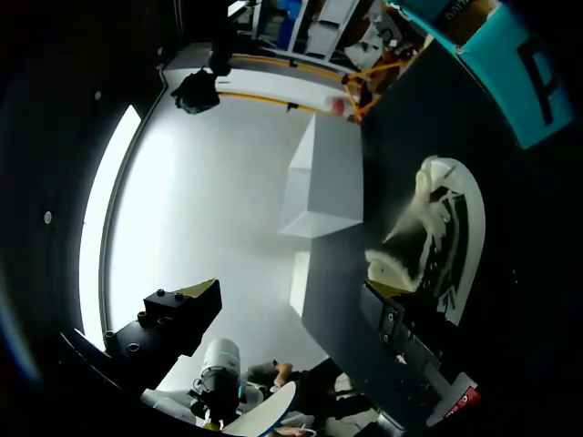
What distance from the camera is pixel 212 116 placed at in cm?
171.6

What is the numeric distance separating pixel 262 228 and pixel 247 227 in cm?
13.3

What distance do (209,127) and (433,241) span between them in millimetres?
2046

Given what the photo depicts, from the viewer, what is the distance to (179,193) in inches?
59.89

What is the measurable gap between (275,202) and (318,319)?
4.050ft

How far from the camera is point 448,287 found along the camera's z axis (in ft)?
0.441

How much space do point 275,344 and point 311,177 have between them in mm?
1655

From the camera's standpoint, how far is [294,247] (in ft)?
5.425

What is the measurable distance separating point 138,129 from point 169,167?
25.74 inches

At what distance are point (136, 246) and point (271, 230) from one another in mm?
1321

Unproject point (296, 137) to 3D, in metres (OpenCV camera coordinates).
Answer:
(0.036, -0.794, 1.853)

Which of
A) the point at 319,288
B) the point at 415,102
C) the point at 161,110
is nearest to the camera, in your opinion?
the point at 415,102

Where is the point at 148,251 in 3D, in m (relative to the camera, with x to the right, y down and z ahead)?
(-1.311, 0.325, 1.364)

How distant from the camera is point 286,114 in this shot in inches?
74.17

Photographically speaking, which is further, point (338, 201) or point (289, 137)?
point (289, 137)

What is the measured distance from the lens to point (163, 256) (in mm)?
1397

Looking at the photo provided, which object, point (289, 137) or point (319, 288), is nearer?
point (319, 288)

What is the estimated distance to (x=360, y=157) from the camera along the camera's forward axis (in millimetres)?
472

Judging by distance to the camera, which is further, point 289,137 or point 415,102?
point 289,137

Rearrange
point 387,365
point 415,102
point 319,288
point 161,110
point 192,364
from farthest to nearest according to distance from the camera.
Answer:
point 161,110 → point 192,364 → point 319,288 → point 415,102 → point 387,365

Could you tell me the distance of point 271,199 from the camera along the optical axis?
5.549 feet

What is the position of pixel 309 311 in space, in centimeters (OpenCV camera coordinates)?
(6.3, 36.8, 67.4)

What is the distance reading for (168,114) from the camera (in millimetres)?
1606
